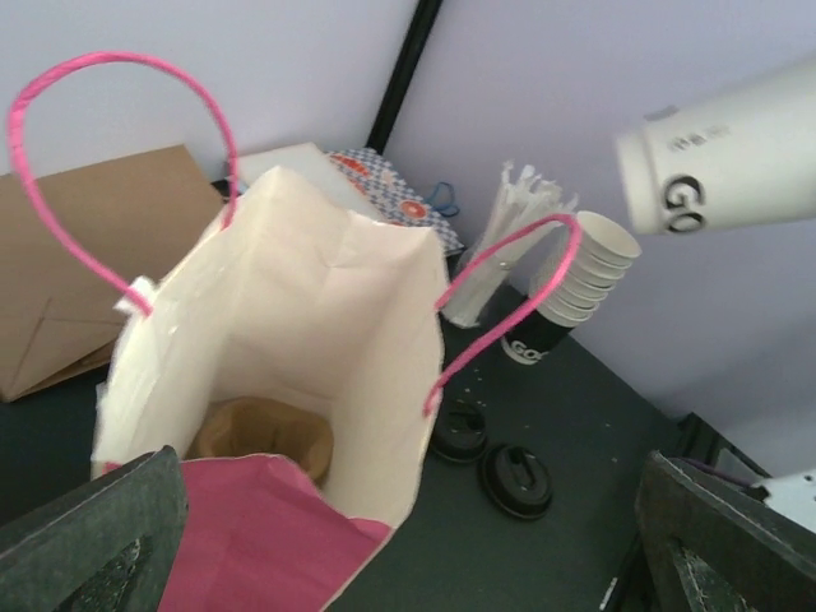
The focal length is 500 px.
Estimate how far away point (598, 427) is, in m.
0.674
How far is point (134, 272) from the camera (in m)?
0.537
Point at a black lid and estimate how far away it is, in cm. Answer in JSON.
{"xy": [514, 477], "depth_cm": 53.6}
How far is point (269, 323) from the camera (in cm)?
38.4
